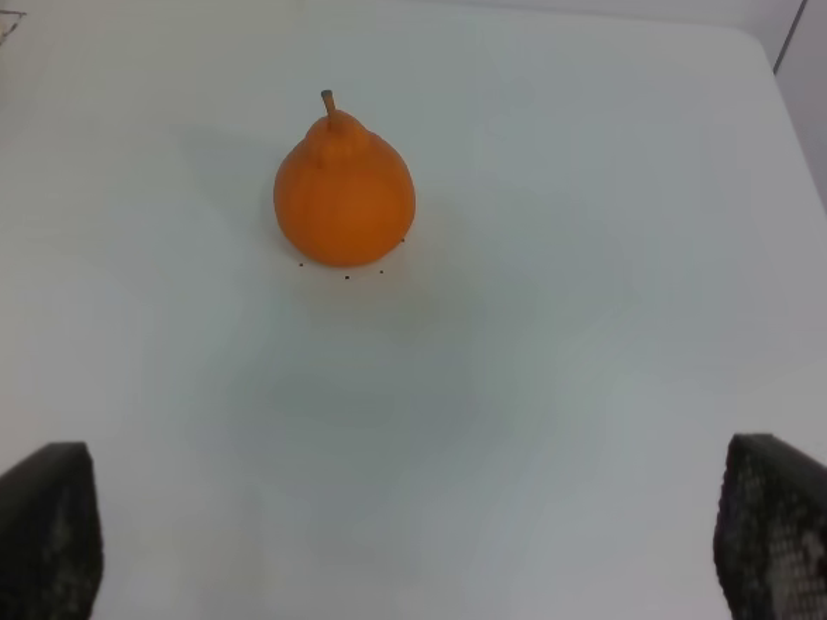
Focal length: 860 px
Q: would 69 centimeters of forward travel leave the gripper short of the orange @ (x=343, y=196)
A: No.
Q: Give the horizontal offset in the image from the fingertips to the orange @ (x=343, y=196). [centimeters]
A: 1.1 to the left
